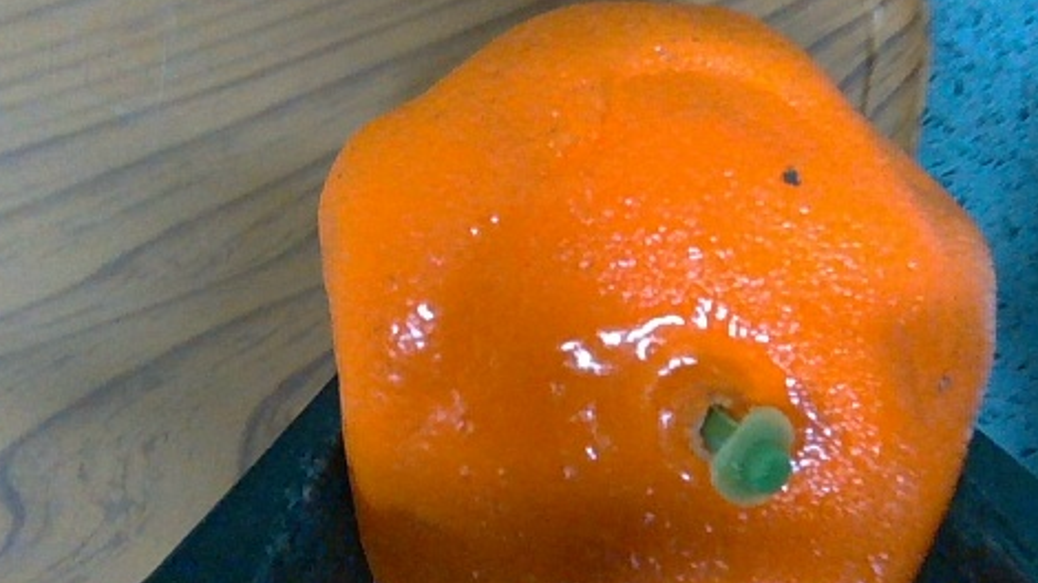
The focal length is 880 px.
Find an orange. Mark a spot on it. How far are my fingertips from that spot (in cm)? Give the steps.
Where the fingertips would meet: pixel (621, 391), depth ≈ 10.2 cm
Orange: pixel (663, 323), depth ≈ 7.0 cm
Ahead = object depth − fingertip depth = 7.0 − 10.2 = -3.2 cm
Right of the fingertips ≈ 0.0 cm
Down from the fingertips ≈ -1.1 cm
Distance = √(ahead² + right² + down²) = √((-3.2)² + 0.0² + (-1.1)²) = 3.4 cm
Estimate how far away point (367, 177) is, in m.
0.081
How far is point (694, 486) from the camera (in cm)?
7.2
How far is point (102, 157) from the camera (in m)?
0.131
